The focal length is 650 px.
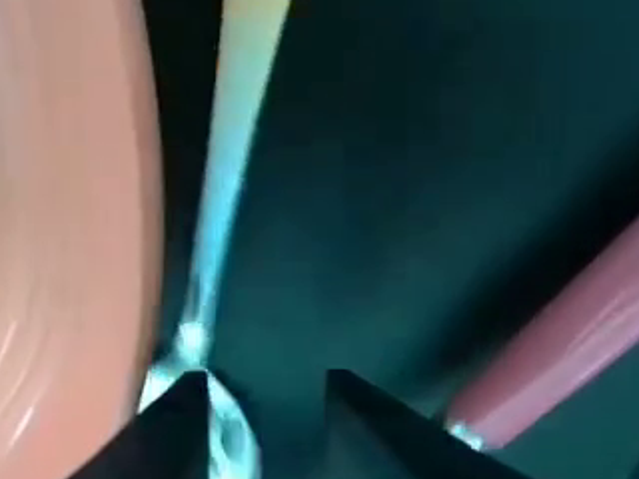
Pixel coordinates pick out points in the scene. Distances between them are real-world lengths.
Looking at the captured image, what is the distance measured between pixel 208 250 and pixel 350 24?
0.042 m

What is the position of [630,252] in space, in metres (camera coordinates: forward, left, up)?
(0.104, -0.045, -0.002)

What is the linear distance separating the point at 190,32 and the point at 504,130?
0.049 m

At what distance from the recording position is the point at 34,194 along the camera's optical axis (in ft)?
0.321

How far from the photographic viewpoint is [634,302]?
0.104 meters

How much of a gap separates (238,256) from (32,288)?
36mm

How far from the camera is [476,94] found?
100 millimetres

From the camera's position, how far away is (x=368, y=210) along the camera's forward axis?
0.359 ft

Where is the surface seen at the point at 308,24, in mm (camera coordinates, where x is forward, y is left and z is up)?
(93, 2, 30)

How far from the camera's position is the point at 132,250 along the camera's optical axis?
0.103 meters

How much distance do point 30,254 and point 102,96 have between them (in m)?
0.030

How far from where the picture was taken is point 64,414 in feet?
0.371

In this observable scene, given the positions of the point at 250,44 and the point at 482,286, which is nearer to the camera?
the point at 250,44

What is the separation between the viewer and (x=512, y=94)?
0.100 meters

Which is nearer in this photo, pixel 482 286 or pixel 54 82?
pixel 54 82

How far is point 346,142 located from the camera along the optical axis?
103 millimetres

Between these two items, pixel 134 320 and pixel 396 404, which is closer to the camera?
pixel 396 404

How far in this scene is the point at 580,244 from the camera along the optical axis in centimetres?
11.1

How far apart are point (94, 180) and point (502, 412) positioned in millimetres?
76

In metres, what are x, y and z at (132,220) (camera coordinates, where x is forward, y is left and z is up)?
(0.101, 0.030, 0.003)

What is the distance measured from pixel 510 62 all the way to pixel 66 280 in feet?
0.249
